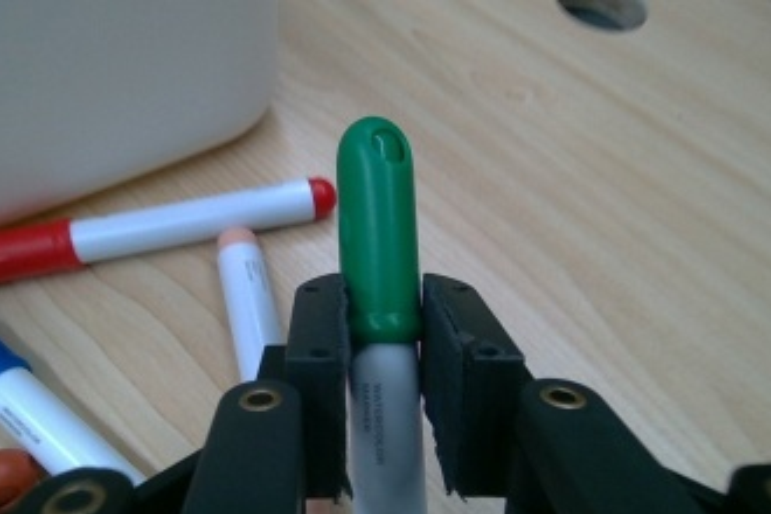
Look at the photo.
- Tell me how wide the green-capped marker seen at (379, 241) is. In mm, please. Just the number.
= 16
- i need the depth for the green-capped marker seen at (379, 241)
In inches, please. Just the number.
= 3.9
